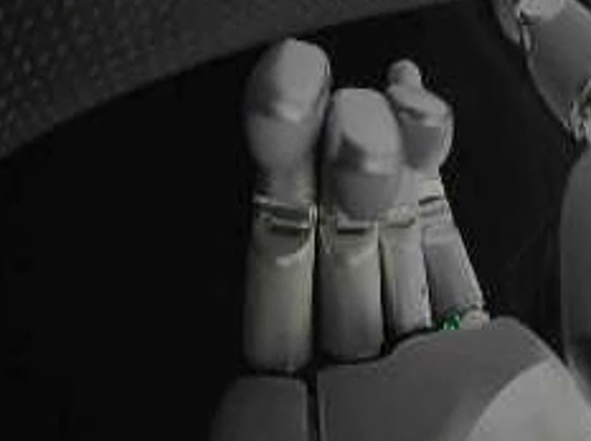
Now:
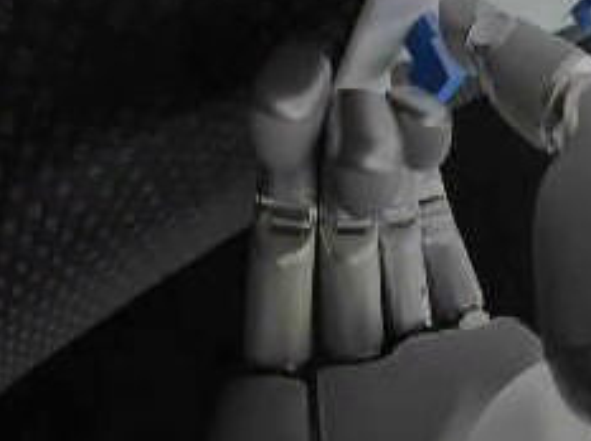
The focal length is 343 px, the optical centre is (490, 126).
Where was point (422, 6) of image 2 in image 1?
out of view
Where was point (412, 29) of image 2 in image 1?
out of view
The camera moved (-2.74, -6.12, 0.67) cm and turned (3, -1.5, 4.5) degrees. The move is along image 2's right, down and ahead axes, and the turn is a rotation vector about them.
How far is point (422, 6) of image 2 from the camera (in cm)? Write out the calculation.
In image 1: out of view, so can't triangulate
Estimated depth ~ 11.9 cm
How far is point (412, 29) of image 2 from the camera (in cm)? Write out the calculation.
In image 1: out of view, so can't triangulate
Estimated depth ~ 12.7 cm
